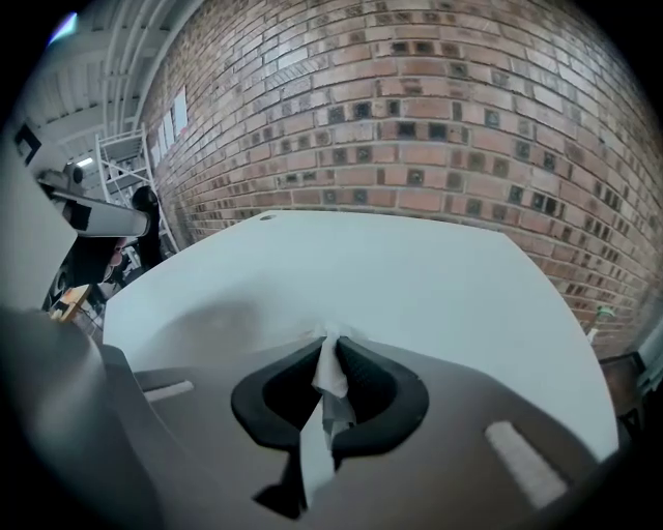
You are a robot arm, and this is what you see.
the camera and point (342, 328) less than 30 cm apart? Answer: yes
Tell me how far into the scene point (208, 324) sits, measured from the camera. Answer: approx. 13.8 cm
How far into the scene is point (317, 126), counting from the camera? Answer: approx. 37.5 cm
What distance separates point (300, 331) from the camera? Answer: approx. 13.8 cm
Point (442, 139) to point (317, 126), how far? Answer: approx. 34.4 cm
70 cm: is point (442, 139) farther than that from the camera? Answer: no
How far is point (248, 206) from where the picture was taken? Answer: approx. 65.5 cm
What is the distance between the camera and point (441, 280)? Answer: approx. 17.6 cm
